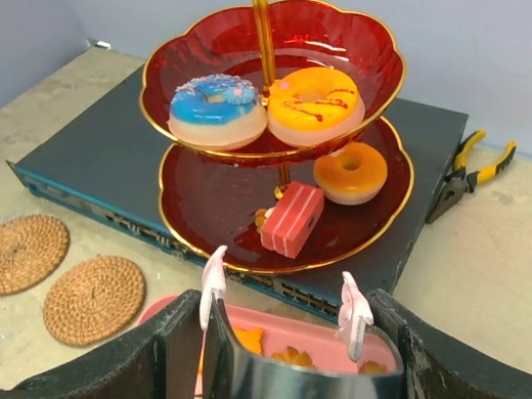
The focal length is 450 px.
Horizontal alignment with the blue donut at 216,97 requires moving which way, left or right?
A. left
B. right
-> A
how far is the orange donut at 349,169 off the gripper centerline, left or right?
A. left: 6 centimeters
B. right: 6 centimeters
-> B
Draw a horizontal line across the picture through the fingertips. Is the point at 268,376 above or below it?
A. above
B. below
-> B
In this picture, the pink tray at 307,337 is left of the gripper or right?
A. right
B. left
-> A
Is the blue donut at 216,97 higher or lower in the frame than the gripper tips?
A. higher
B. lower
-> A
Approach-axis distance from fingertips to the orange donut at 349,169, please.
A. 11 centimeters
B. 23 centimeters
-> B
